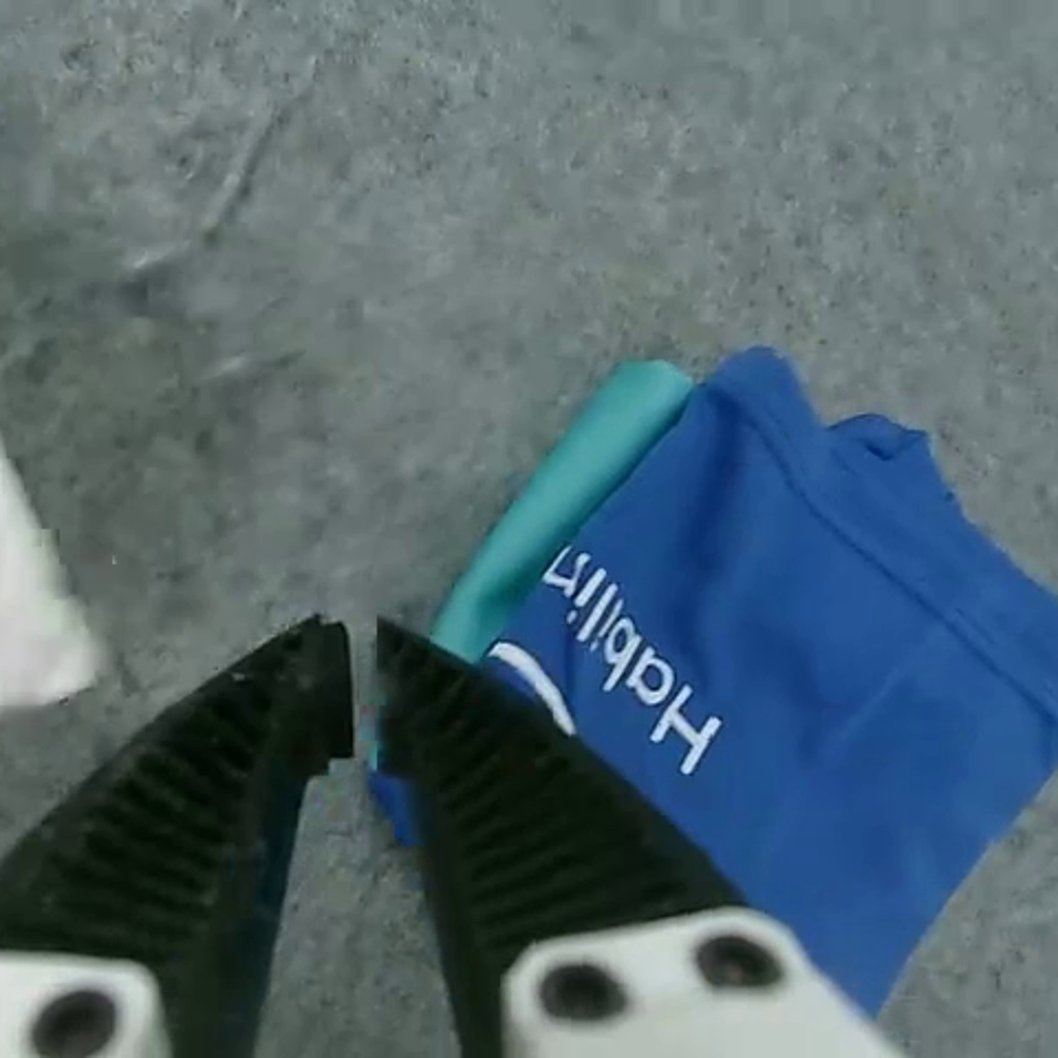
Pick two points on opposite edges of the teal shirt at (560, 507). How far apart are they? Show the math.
True size: about 1.9 cm
Edge pixels: (529, 482), (580, 524)
Size in the image = sqrt((580 - 529)^2 + (524 - 482)^2) = 66 px
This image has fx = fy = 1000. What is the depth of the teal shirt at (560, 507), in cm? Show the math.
Depth = focal length * true size / size in the image = 1000 * 1.9 / 66 = 28.8 cm
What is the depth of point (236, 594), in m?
0.258
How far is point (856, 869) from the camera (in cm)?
29.7
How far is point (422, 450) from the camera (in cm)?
27.9
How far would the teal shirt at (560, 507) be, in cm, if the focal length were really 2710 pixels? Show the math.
Depth = focal length * true size / size in the image = 2710 * 1.9 / 66 = 78.0 cm
